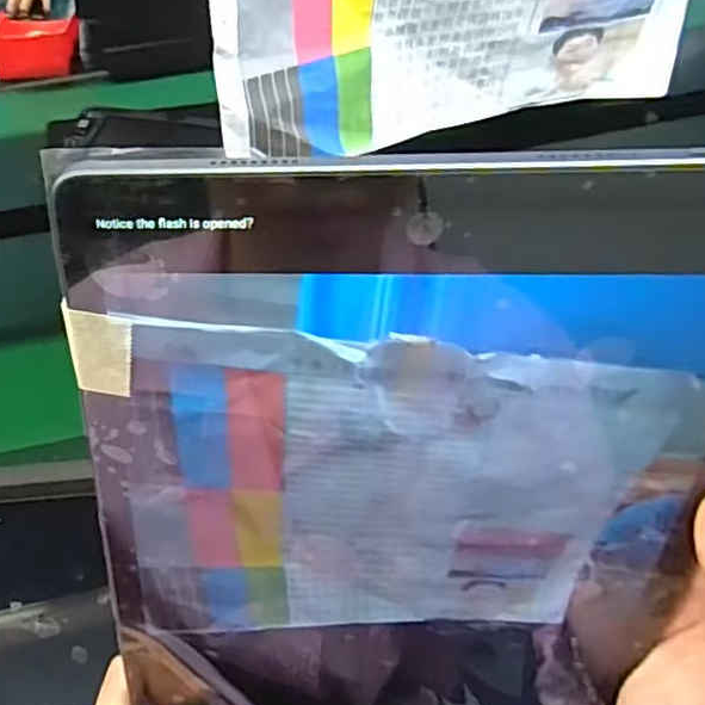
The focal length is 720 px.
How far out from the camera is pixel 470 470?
0.671ft

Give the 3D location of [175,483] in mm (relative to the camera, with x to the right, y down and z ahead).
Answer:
(-52, 38, 201)

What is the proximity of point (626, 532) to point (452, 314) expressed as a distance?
87 millimetres

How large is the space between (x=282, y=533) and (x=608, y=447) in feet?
0.291

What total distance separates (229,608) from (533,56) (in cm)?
38.8

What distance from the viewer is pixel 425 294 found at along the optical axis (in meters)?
0.175

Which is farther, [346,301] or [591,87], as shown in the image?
[591,87]

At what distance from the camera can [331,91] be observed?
409 mm

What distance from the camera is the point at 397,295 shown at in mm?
174

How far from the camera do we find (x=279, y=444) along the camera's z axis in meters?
0.197

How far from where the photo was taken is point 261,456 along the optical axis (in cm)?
19.9

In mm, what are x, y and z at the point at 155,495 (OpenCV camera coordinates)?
(-59, 42, 204)

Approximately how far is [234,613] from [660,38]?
442 mm

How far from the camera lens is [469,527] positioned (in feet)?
0.712

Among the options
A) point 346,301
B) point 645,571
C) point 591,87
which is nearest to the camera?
point 346,301

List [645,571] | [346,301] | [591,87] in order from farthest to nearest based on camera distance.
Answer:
[591,87] > [645,571] > [346,301]

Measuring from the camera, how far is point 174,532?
0.213m

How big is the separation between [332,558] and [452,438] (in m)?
0.056

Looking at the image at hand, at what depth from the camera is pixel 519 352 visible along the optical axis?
7.29 inches

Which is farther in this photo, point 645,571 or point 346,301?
point 645,571

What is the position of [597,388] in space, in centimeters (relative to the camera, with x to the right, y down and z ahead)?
(5.4, 0.8, 19.2)

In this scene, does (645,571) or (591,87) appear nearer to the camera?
(645,571)
